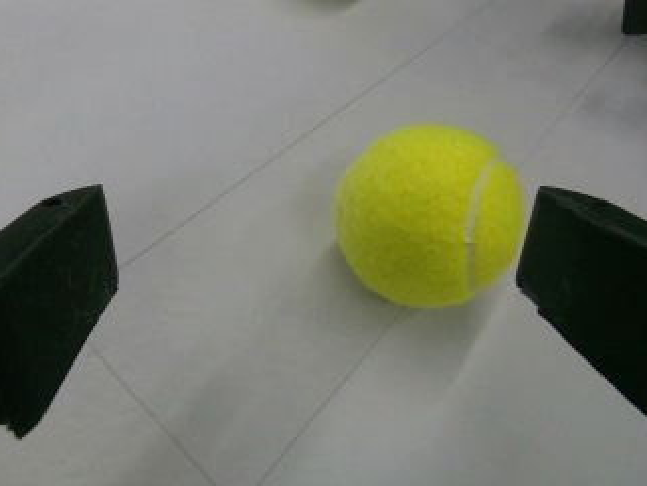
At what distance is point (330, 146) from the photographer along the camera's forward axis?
225 mm

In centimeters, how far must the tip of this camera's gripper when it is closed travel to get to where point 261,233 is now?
8.4

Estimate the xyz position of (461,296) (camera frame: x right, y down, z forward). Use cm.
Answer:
(4.7, 1.8, 15.3)

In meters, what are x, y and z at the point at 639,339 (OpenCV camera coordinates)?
(0.049, 0.015, 0.072)

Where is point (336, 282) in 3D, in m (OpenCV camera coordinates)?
(0.005, 0.016, 0.183)

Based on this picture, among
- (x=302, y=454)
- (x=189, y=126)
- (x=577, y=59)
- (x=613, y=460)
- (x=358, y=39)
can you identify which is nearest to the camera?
(x=302, y=454)

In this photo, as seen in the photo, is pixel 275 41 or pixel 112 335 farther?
pixel 275 41

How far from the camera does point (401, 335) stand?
0.176 m

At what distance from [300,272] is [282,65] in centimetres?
13.6

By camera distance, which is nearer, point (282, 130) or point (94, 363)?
point (94, 363)

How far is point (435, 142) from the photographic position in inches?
5.72

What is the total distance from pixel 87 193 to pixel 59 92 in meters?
0.171

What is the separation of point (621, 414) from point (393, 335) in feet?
0.302

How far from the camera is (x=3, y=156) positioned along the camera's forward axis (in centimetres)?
18.6

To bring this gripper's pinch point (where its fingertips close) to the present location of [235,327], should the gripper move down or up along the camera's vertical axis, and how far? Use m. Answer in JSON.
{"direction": "down", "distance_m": 0.036}

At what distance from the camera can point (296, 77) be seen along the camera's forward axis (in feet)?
0.819

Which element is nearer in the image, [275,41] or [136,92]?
[136,92]

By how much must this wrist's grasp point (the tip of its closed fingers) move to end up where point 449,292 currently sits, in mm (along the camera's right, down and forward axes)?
(45, 21, 41)

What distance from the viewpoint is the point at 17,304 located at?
6.1 cm

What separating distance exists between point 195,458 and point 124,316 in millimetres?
57

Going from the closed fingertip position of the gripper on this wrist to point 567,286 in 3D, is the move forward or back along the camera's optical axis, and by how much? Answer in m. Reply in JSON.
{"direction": "back", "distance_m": 0.022}

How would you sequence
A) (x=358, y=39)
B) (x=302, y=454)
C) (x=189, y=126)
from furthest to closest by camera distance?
(x=358, y=39) → (x=189, y=126) → (x=302, y=454)

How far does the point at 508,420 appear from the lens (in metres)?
0.167

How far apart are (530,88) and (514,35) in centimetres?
6.0

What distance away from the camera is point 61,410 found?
5.41 inches

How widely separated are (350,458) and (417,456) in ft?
0.077

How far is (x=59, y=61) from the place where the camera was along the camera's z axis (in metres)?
0.224
